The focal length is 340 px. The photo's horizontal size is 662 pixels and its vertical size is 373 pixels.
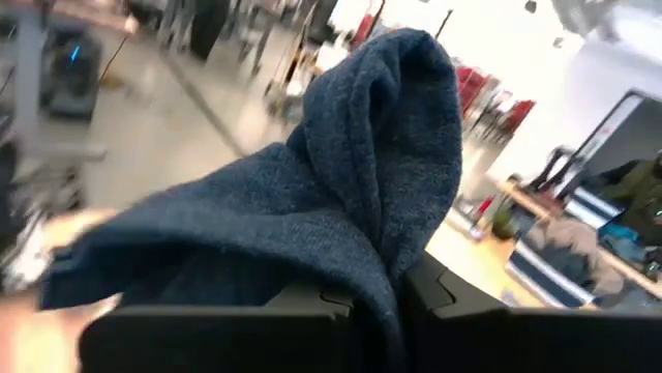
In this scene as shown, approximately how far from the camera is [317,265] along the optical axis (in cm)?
7.0

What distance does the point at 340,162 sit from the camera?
0.285 feet

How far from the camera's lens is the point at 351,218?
87 mm

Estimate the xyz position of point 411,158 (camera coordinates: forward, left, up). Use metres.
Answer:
(0.091, -0.022, 0.008)

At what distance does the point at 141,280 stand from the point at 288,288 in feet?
0.222

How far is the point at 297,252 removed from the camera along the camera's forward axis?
0.074 metres

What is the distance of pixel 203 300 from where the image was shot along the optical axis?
9.1cm

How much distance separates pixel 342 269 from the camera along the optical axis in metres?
0.069

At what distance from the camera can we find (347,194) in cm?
8.7

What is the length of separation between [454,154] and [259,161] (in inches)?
2.19

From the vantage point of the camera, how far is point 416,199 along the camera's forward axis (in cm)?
8.6

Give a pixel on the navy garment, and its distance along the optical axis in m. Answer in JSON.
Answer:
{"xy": [385, 271], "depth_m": 0.077}

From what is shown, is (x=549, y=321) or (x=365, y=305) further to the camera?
(x=365, y=305)

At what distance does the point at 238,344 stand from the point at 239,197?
2.48 inches

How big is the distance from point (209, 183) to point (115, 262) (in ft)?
0.127

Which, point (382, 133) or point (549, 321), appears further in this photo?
point (382, 133)

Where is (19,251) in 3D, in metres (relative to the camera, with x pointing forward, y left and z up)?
(0.536, 0.503, -0.102)

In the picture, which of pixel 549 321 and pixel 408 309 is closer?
pixel 549 321
